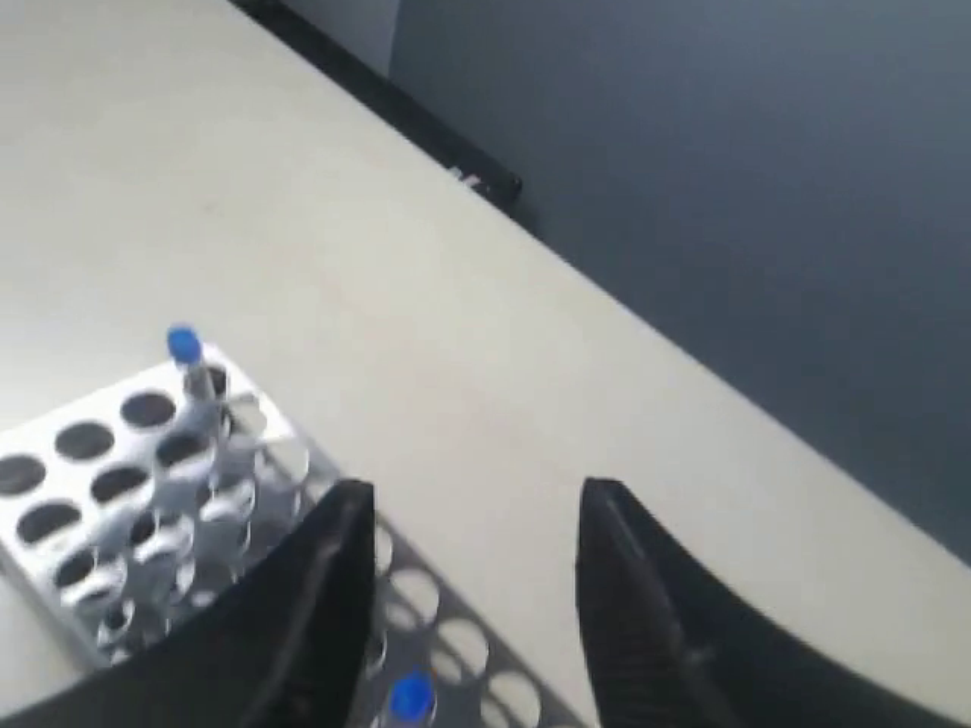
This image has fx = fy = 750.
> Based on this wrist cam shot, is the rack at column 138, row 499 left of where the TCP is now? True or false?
True
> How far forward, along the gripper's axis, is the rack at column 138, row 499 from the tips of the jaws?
14.6 centimeters in the pointing direction.
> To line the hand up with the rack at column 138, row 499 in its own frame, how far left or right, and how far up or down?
Go 12.9 centimeters left and 8.7 centimeters down.
